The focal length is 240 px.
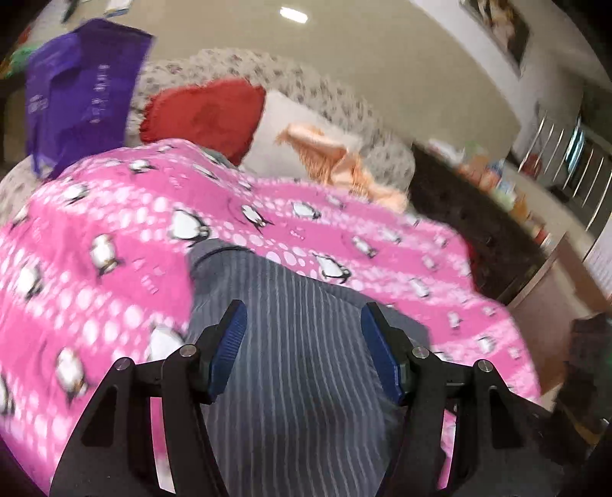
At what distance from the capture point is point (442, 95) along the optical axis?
1.03 meters

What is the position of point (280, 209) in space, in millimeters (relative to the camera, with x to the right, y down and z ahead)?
(-37, -68, 394)

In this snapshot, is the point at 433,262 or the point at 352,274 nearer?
the point at 352,274

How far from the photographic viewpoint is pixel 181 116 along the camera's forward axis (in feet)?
1.85

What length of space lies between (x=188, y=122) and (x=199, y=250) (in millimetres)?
578

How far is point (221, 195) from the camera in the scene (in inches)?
12.37

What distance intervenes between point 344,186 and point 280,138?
0.25 meters

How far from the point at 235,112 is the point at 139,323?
2.261ft

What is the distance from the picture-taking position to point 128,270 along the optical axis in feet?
0.67

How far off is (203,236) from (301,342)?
15.9cm

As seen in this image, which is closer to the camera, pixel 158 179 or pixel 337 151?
pixel 158 179

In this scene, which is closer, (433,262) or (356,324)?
(356,324)

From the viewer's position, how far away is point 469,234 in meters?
0.85

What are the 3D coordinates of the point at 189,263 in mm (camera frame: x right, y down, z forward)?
(-111, 14, 212)

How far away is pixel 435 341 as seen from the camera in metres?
0.32

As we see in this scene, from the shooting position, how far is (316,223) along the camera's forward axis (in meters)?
0.39

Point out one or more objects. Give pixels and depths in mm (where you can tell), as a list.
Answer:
- red cushion (206, 115): 598 mm
- orange fringed cloth (329, 153): 666 mm
- grey striped garment (301, 367): 168 mm
- dark cabinet (479, 222): 808 mm
- pink penguin blanket (115, 236): 207 mm
- purple bag (80, 91)

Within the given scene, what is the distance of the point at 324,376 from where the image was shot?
0.17 meters
